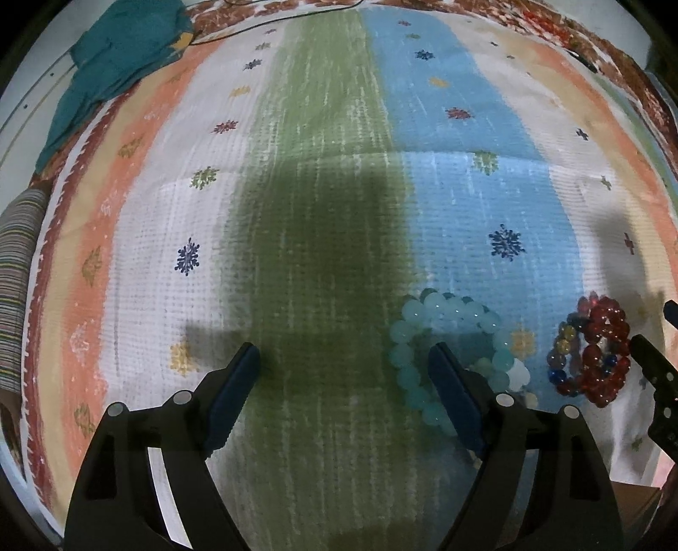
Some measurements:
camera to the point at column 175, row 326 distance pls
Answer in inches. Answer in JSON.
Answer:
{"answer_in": 4.9}
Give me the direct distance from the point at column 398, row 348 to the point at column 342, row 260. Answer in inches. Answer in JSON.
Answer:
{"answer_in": 2.0}
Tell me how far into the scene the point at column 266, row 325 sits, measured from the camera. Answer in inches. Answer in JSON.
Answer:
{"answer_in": 4.8}
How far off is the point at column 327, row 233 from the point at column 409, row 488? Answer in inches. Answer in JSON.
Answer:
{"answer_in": 5.4}
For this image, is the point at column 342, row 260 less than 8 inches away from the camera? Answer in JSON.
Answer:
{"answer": true}
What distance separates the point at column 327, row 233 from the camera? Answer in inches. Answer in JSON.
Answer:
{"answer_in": 5.3}
